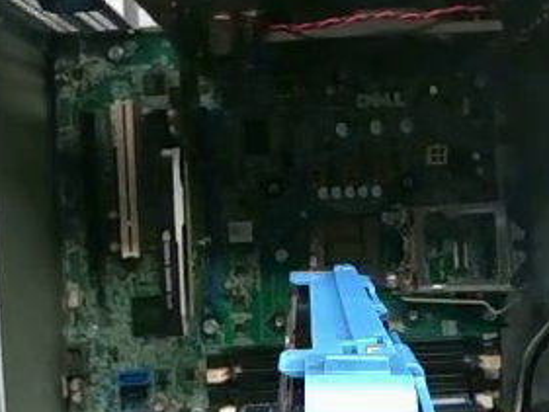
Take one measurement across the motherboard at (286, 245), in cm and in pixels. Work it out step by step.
Actual size ≈ 24.7 cm
Edges: (66, 250), (517, 240)
Size in pixels = √((517 − 66)² + (250 − 240)²) = 451 px
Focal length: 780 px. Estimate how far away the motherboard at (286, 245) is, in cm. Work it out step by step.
Depth = focal length × actual size ÷ size in pixels = 780 × 24.7 ÷ 451 = 42.7 cm
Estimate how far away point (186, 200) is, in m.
0.36
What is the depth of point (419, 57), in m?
0.43
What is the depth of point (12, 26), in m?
0.37
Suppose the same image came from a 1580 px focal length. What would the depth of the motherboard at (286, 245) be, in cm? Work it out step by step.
Depth = focal length × actual size ÷ size in pixels = 1580 × 24.7 ÷ 451 = 86.5 cm
